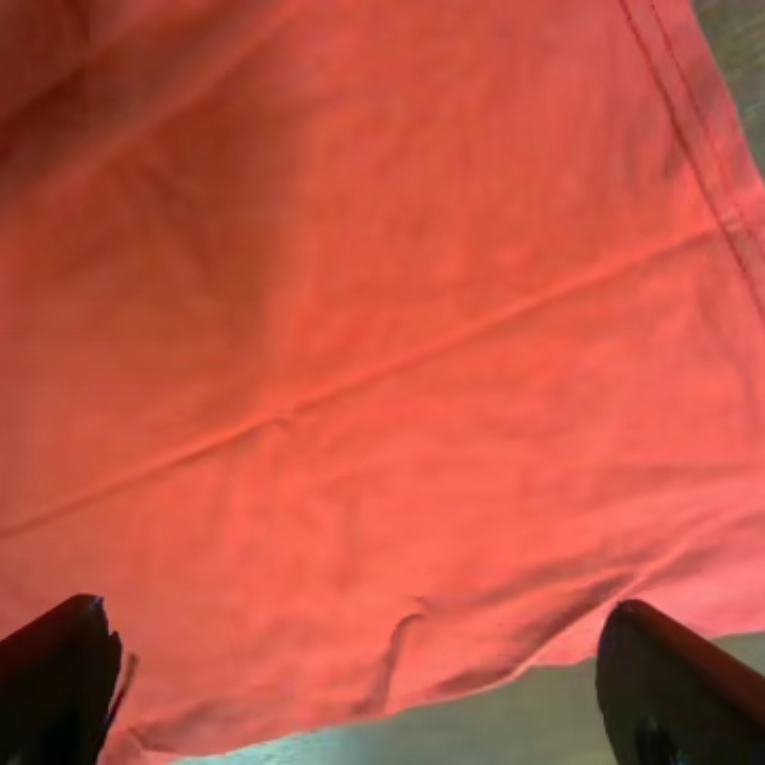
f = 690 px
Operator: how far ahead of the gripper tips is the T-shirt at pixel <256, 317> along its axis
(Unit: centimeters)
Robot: 16.6 centimeters
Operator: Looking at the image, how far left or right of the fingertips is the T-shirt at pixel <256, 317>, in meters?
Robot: 0.037 meters to the left
